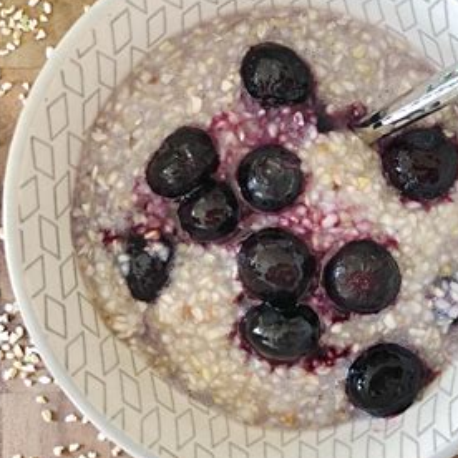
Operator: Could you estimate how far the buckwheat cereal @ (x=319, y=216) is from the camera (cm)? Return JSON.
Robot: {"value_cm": 44.2}
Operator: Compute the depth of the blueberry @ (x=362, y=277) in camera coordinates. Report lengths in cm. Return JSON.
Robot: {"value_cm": 43.5}
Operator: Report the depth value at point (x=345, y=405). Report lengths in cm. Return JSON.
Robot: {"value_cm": 46.0}
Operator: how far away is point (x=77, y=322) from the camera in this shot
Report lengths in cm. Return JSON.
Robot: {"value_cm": 44.7}
